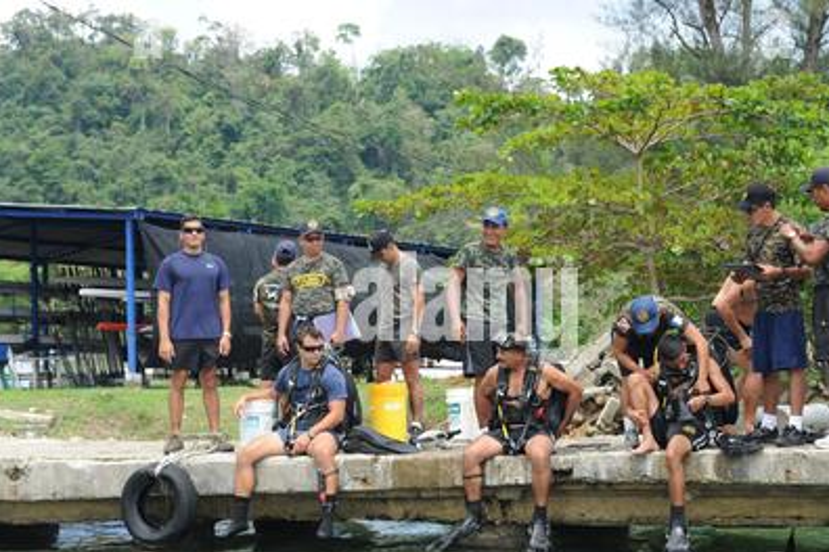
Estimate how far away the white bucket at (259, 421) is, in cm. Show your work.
Endpoints: (254, 400), (254, 438)
Physical span ≈ 29.4 cm
Span in the image = 438 − 400 = 38 px
Focal length ≈ 1360 px
Distance = focal length × physical span ÷ span in the image = 1360 × 29.4 ÷ 38 = 1052.2 cm
